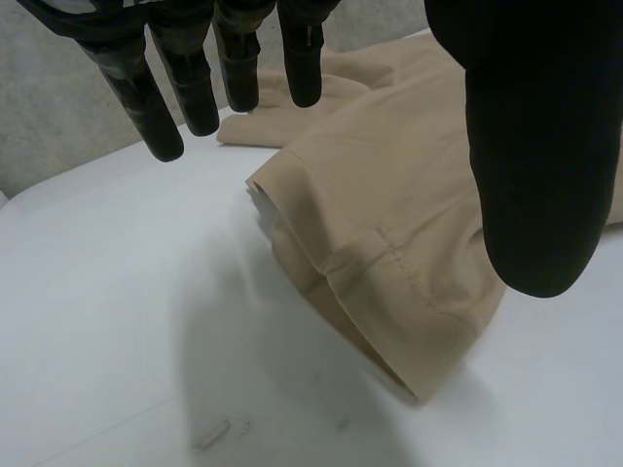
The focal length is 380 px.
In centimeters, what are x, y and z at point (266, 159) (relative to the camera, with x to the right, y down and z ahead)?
(-4.7, -7.9, 39.0)

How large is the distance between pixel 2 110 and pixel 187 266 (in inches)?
19.46

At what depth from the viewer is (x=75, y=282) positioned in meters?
0.297

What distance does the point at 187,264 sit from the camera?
270 mm

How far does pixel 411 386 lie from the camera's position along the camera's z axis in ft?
0.480

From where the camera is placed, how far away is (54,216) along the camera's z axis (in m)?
0.443

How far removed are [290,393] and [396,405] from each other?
0.045 meters

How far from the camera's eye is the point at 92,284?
0.287m

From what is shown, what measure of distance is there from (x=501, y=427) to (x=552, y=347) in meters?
0.040

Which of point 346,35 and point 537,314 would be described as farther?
point 346,35

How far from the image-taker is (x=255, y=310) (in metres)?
0.211

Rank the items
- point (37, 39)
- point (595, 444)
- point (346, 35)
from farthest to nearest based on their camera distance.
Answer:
point (346, 35), point (37, 39), point (595, 444)

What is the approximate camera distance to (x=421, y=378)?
0.147 metres

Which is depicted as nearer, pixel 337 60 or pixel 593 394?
pixel 593 394

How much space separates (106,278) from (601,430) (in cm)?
30.0

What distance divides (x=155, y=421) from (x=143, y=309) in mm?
88

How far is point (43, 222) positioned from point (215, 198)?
0.242 m

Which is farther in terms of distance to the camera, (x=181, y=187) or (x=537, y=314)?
(x=181, y=187)

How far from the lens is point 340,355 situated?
0.171 meters

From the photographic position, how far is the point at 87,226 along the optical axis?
1.267ft

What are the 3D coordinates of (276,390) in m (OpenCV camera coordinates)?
(-0.015, 0.067, 0.166)

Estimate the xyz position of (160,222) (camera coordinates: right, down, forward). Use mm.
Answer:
(-136, -13, 340)

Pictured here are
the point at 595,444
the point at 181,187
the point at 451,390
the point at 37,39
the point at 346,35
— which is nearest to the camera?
the point at 595,444
